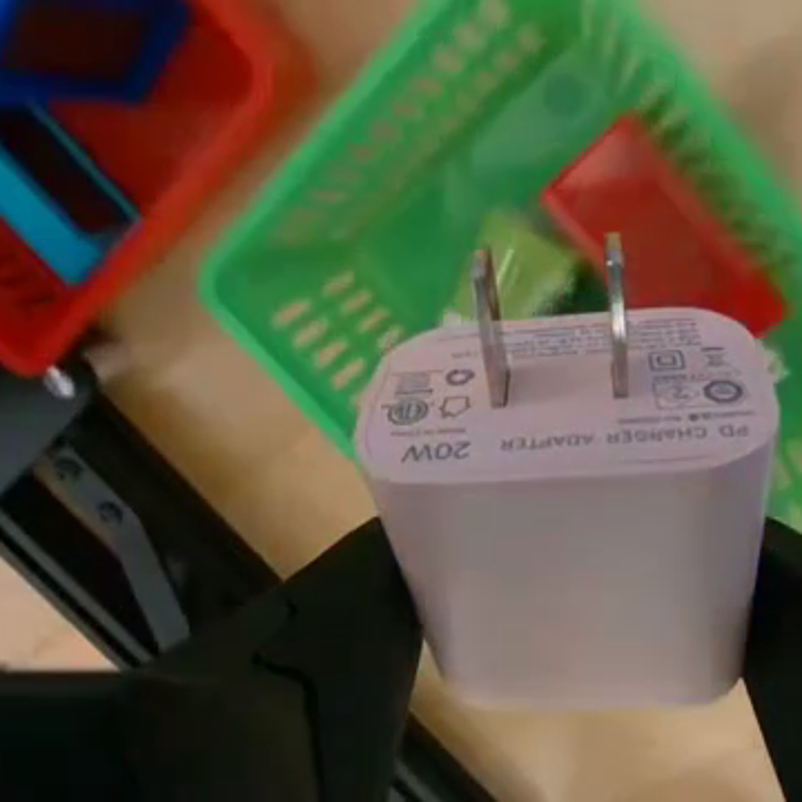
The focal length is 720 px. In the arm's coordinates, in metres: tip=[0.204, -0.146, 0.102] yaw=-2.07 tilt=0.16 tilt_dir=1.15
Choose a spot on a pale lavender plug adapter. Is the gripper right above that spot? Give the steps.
Pale lavender plug adapter: pixel (564, 502)
Going straight down, the gripper lands at: (569, 534)
Offset right in the image ≈ 0.001 m
Offset up in the image ≈ 0.023 m
Image right, in the arm's axes = (cos(yaw), sin(yaw)) = (cos(-2.07), sin(-2.07)) = (-0.479, -0.878)
Image up, in the arm's axes = (-sin(yaw), cos(yaw)) = (0.878, -0.479)
Move = offset right · image right + offset up · image up = 0.001 · (-0.479, -0.878) + 0.023 · (0.878, -0.479) = (0.020, -0.012) m
Goal = tip + move = (0.204, -0.146) + (0.020, -0.012) = (0.224, -0.158) m
Distance to move = √(0.020² + (-0.012)²) = 0.023 m
Lined up (within 0.02 m)? 0.023 ≥ 0.02, so no
